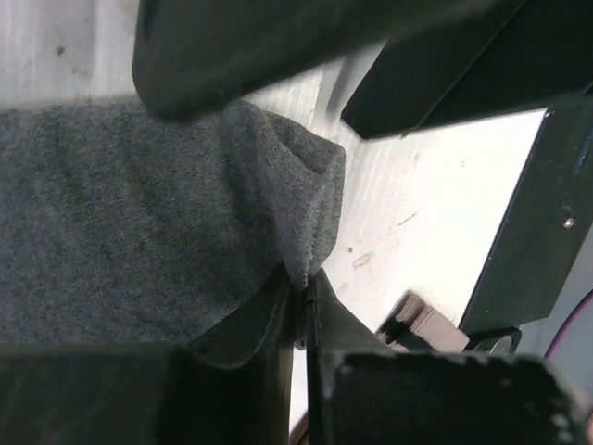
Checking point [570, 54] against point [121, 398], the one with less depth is point [121, 398].
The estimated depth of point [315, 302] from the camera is 104 mm.
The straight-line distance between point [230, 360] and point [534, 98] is 95 mm.
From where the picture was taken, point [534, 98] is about 98 mm away.
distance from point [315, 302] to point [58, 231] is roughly 71 mm
